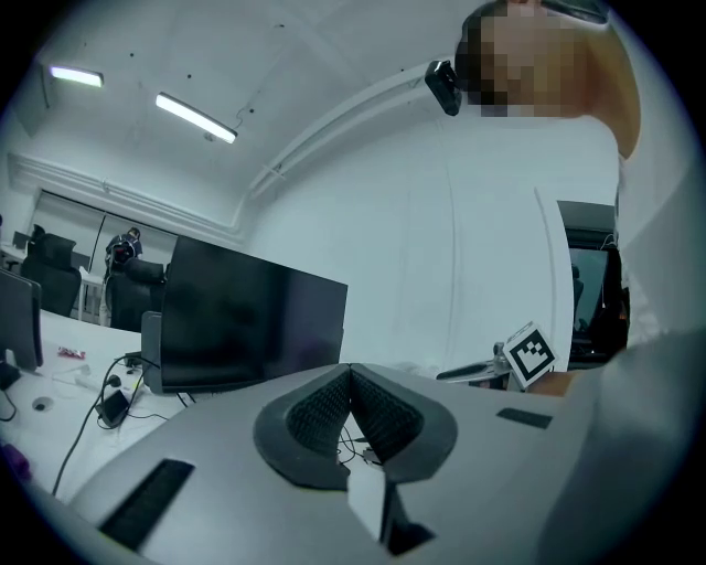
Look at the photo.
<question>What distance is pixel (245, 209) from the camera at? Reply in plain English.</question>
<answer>Roughly 273.1cm from the viewpoint.</answer>
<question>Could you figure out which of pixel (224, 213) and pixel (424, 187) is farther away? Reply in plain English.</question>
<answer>Pixel (224, 213) is deeper.</answer>
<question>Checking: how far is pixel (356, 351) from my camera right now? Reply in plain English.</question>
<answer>About 107.7cm from the camera.</answer>
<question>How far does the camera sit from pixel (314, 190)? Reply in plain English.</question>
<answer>186.3cm from the camera.</answer>
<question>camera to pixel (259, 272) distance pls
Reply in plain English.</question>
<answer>Its depth is about 42.5cm.</answer>
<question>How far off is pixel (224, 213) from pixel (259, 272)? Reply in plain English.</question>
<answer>Roughly 303.2cm.</answer>
